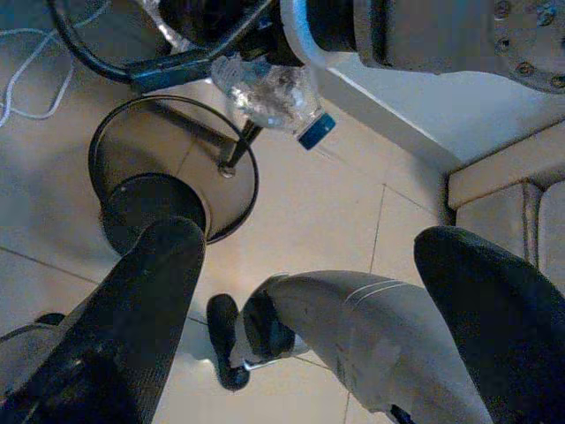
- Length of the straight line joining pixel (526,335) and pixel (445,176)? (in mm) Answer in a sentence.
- distance from pixel (526,335) to pixel (445,176) is roughly 1176 mm
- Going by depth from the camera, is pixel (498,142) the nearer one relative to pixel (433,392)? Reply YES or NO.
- NO
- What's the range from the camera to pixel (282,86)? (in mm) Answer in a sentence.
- Seen from the camera, pixel (282,86) lies at a depth of 241 mm.
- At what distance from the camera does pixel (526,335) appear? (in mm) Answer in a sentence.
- Pixel (526,335) sits 64 mm from the camera.
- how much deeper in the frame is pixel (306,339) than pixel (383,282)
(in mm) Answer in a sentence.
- With pixel (383,282) set to zero depth, pixel (306,339) sits at 46 mm.
